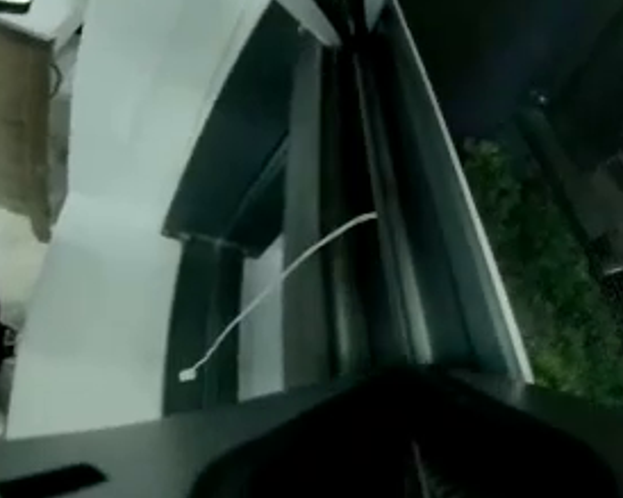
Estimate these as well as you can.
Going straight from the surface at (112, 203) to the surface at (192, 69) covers 16.8 inches.
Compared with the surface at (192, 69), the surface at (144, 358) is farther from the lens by 9.0 inches.
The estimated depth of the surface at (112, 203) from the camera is 30.8 inches.
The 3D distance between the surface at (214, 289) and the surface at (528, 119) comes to 29.3 inches.
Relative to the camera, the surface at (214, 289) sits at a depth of 32.6 inches.
